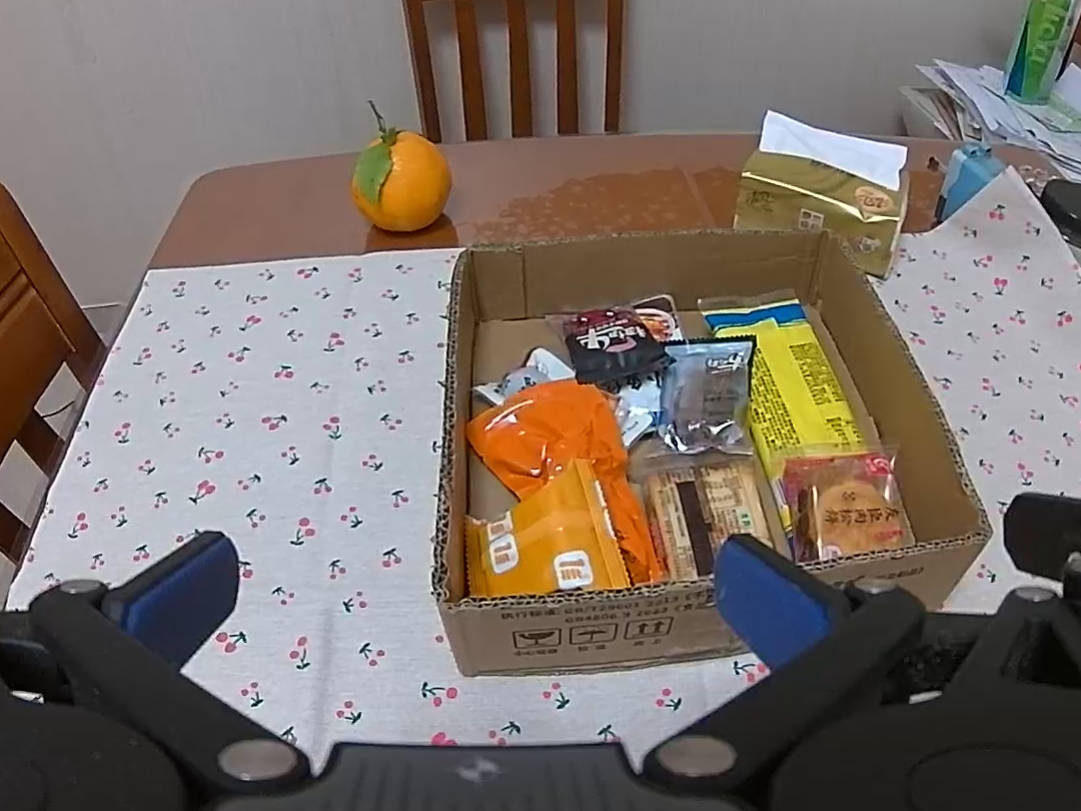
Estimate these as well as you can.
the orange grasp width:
3.0 in
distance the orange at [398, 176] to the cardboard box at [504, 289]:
5.7 in
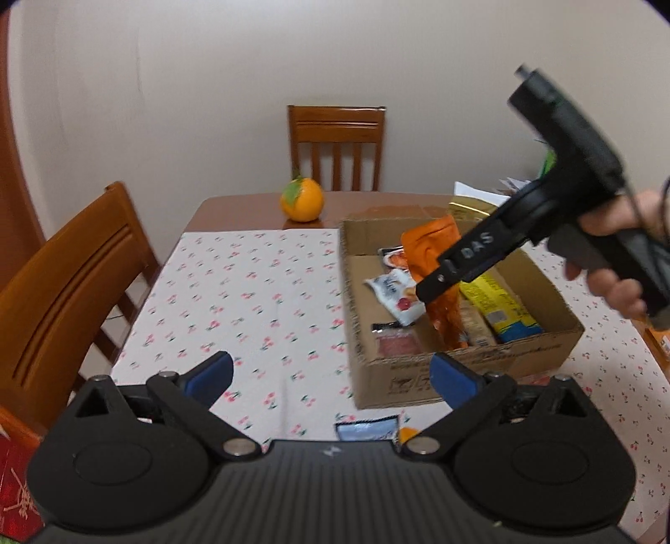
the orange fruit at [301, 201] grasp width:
3.0 in
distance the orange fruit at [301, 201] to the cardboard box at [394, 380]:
14.5 in
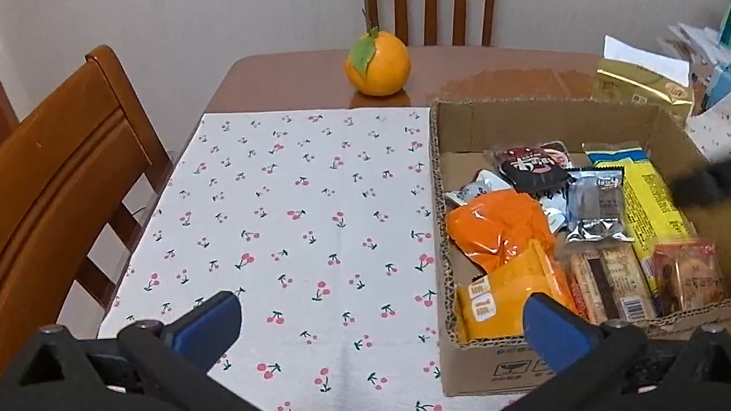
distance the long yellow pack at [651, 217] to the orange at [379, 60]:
13.3 in
